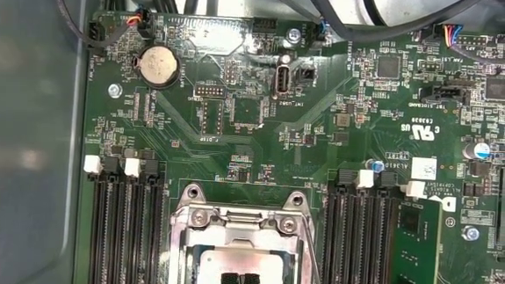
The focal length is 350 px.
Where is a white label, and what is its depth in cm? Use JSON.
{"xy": [423, 167], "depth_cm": 18.4}
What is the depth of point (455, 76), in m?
0.184
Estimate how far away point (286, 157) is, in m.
0.186
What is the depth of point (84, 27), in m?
0.183
